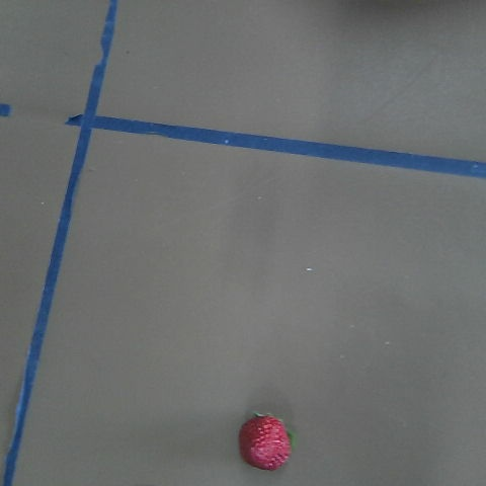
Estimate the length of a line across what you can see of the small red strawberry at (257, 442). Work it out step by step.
Real size ≈ 3.1 cm
Endpoints: (239, 442), (290, 442)
Apparent size = 290 - 239 = 51 px
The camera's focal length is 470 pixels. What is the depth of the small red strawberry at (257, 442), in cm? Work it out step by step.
Depth = focal length * real size / apparent size = 470 * 3.1 / 51 = 28.6 cm
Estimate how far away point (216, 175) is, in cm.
33.2
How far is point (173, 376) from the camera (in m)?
0.322
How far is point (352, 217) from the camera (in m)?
0.308
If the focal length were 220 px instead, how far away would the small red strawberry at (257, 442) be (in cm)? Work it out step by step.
Depth = focal length * real size / apparent size = 220 * 3.1 / 51 = 13.4 cm
